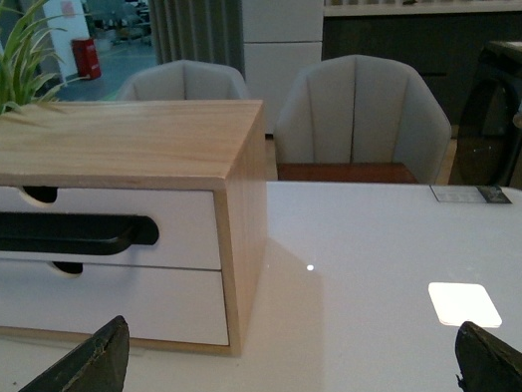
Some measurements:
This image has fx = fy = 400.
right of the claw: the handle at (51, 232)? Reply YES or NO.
NO.
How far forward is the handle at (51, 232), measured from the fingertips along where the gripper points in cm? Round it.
Approximately 23 centimetres.
